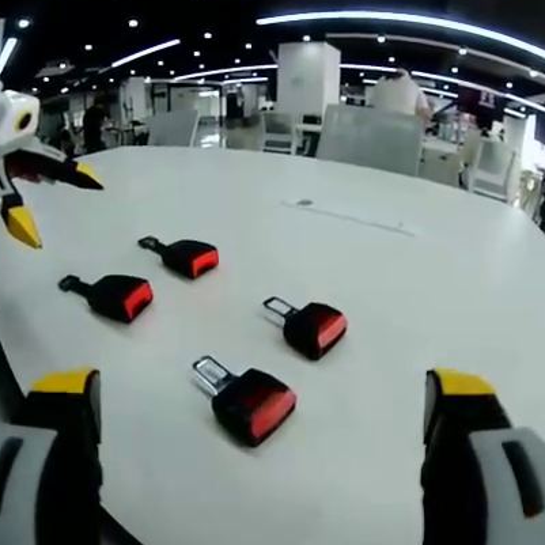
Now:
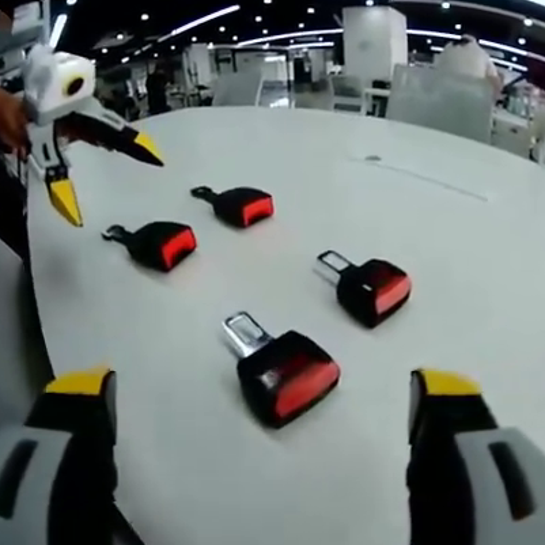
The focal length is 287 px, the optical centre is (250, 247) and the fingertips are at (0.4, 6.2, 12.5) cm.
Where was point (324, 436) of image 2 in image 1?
[288, 455]
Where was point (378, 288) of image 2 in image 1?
[319, 327]
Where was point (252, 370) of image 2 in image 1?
[224, 404]
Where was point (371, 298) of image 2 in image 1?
[314, 335]
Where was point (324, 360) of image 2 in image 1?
[282, 390]
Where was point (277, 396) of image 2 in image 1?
[251, 421]
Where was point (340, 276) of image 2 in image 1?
[285, 319]
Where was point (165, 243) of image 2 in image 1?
[126, 297]
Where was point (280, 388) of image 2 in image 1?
[251, 415]
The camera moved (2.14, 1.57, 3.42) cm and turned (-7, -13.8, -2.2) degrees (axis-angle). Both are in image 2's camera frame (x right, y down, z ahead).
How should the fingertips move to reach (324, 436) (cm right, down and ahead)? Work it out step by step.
Match in image 1: (288, 455)
Lens distortion: too large to triangulate
Depth ≈ 13.5 cm
Right of the camera ≈ 4.2 cm
Down from the camera ≈ 10.9 cm
Offset = (right, down, depth) - fingertips = (4.2, 10.9, 13.5) - (0.4, 6.2, 12.5) = (3.8, 4.7, 1.0) cm
Would closing now pinch that exact spot? no
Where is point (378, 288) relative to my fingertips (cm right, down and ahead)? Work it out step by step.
Match in image 1: (319, 327)
Lens distortion: too large to triangulate
Depth ≈ 19.1 cm
Right of the camera ≈ 9.2 cm
Down from the camera ≈ 3.0 cm
Offset = (right, down, depth) - fingertips = (9.2, 3.0, 19.1) - (0.4, 6.2, 12.5) = (8.8, -3.2, 6.6) cm
Would closing now pinch that exact spot? no
